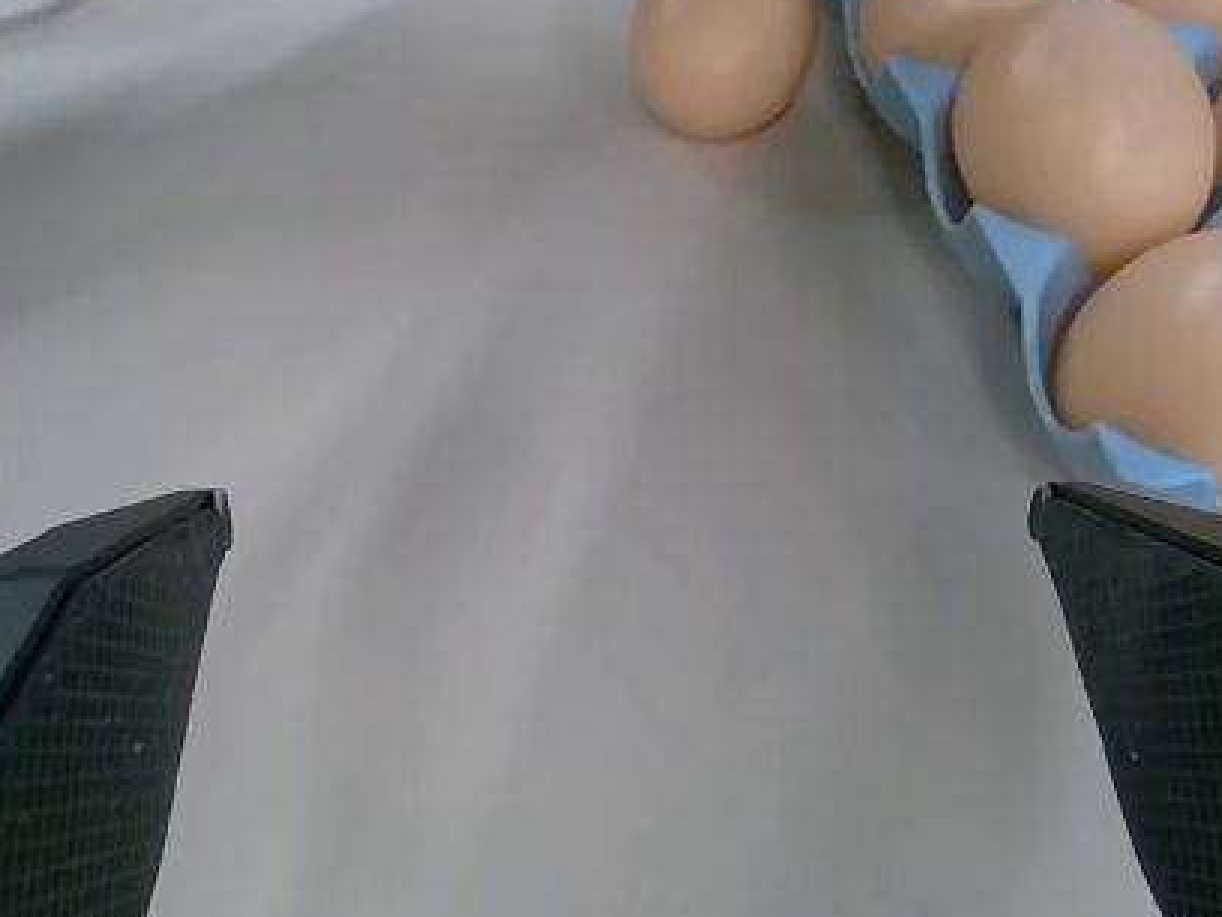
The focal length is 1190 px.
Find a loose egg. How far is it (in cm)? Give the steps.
Location: (726, 31)
Edge pixels: (633, 35), (816, 35)
Apparent span = 816 - 633 = 183 px
Real span ≈ 3.9 cm
Depth = focal length · real span / apparent span = 1190 · 3.9 / 183 = 25.4 cm
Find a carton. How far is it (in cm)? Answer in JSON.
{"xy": [1022, 286], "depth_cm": 19.3}
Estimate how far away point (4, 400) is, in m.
0.231
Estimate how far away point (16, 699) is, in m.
0.065
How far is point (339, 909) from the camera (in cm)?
15.8
